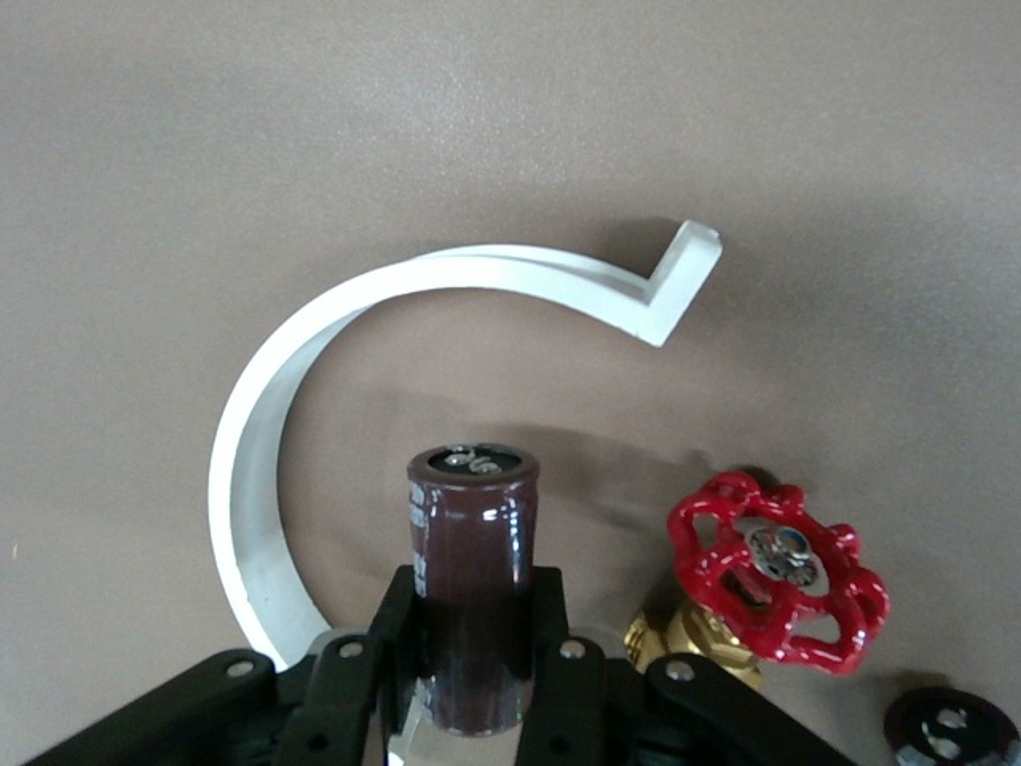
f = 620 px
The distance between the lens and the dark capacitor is 5.2 in.
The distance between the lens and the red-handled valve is 5.5 in.
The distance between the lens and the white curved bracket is 6.9 in.
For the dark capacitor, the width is 1.0 in.
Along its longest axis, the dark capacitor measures 2.6 in.
